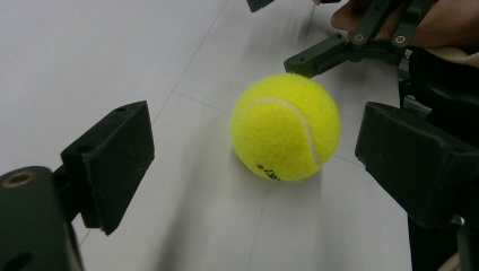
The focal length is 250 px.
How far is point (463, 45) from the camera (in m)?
0.232
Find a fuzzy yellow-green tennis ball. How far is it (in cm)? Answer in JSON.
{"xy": [285, 117], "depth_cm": 12.5}
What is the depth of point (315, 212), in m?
0.169
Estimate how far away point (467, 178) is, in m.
0.064
